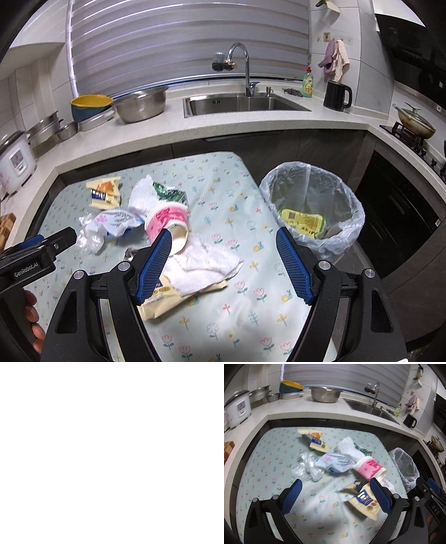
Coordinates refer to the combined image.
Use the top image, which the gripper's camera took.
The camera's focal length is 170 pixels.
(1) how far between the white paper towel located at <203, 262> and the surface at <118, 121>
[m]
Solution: Around 0.794 m, point to point.
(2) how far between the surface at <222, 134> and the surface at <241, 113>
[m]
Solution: Around 0.145 m, point to point.
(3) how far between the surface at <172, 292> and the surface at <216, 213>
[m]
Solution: Around 0.181 m, point to point.
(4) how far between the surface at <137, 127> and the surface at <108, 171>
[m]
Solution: Around 0.203 m, point to point.
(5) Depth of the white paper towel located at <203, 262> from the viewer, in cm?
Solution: Looks like 22.2 cm.
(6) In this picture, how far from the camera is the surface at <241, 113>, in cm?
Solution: 61.4 cm or so.
